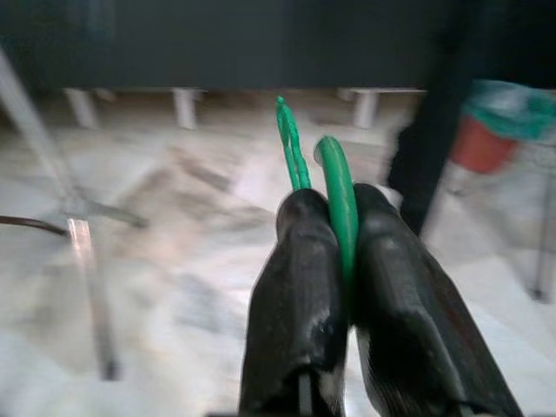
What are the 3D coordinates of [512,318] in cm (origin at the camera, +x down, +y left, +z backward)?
(29.1, -59.9, -88.3)

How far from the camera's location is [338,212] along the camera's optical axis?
0.07 meters

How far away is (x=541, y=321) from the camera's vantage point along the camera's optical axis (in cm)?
88.3

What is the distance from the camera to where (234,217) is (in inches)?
43.46

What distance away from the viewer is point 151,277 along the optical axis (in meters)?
0.94

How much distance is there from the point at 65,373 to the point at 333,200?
94.3 centimetres

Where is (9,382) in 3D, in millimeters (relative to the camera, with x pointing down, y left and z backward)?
(398, 598, -780)

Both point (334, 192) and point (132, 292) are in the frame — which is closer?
point (334, 192)

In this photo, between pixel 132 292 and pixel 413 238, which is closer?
pixel 413 238

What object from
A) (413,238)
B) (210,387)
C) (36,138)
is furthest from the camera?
(210,387)

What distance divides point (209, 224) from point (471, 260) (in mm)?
783

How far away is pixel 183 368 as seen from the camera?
78.8cm

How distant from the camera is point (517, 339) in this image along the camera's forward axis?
84.8 cm

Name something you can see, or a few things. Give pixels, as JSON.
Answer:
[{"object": "thin green hanger", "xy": [337, 177]}]

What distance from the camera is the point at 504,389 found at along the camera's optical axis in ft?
0.20

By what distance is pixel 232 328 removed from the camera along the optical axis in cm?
84.8

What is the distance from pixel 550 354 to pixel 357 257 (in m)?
1.05

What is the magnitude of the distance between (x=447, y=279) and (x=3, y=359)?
41.58 inches
